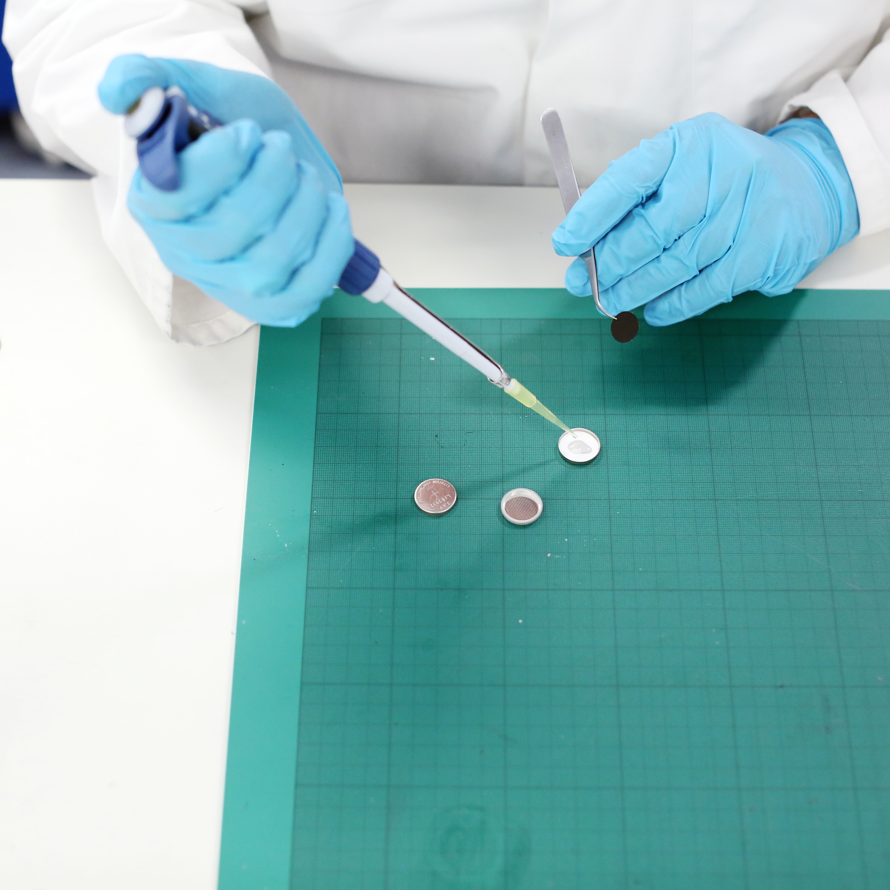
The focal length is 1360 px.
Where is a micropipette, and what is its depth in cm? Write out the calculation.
Pixel: (362, 271)
Opposite edges: (129, 107), (566, 427)
Size in the image = √((566 − 129)² + (427 − 107)²) = 542 px
True size ≈ 21.4 cm
Distance = focal length × true size / size in the image = 1360 × 21.4 / 542 = 53.7 cm
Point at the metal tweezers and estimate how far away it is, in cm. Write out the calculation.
Pixel: (569, 186)
Opposite edges: (547, 111), (603, 314)
Size in the image = √((603 − 547)² + (314 − 111)²) = 211 px
True size ≈ 9.9 cm
Distance = focal length × true size / size in the image = 1360 × 9.9 / 211 = 63.8 cm
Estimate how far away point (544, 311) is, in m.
0.692
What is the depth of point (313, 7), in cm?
69.0
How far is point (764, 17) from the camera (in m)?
0.676
